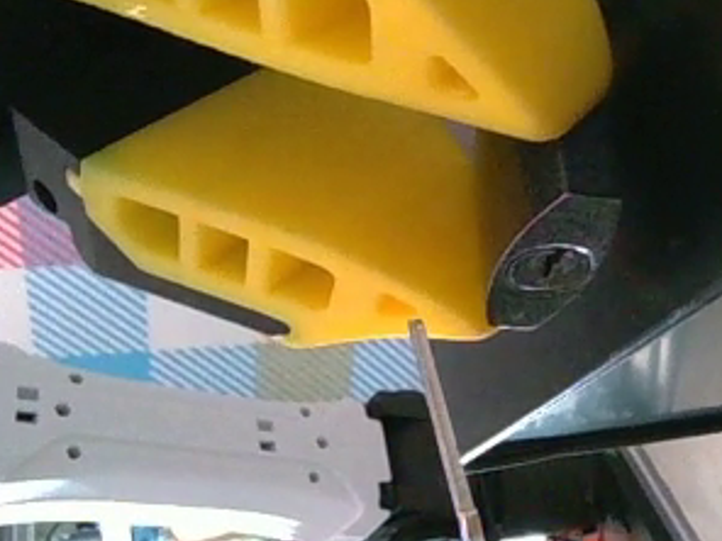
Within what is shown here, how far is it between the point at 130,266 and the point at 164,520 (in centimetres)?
33.3

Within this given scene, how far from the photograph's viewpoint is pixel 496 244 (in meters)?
0.13

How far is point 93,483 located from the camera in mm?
421

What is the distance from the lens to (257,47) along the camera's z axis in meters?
0.11

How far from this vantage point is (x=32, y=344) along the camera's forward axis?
804 mm

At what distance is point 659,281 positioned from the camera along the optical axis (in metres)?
0.12

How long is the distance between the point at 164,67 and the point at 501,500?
40.4 centimetres

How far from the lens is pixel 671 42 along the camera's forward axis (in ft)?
0.35

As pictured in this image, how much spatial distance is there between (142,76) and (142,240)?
0.03 meters

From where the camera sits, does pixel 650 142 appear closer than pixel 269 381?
Yes

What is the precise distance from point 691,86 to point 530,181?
0.87 inches

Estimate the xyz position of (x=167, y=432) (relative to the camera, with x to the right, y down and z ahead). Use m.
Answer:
(-0.085, 0.072, 0.443)

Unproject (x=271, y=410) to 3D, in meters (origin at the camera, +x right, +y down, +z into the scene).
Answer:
(-0.042, 0.068, 0.480)

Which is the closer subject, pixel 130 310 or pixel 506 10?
pixel 506 10

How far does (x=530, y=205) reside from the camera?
0.11 m

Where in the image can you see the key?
[452, 452]

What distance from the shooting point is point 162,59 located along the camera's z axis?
0.16 m

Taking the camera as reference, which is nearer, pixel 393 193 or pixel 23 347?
pixel 393 193

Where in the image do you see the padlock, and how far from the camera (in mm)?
[542, 271], 119 mm
